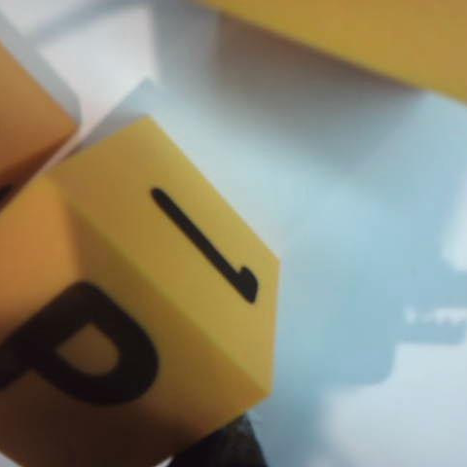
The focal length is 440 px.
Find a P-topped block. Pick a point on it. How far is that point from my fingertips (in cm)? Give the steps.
Where the fingertips would meet: at (226, 404), depth ≈ 9.6 cm
P-topped block: at (114, 296), depth ≈ 7.0 cm
Forward = object depth - fingertip depth = 7.0 - 9.6 = -2.6 cm
Right of the fingertips ≈ -1.5 cm
Down from the fingertips ≈ -2.7 cm
Distance = sqrt(forward^2 + right^2 + down^2) = sqrt((-2.6)^2 + (-1.5)^2 + (-2.7)^2) = 4.0 cm
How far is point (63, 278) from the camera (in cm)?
6.9
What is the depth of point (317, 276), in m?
0.125
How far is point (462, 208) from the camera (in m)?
0.115
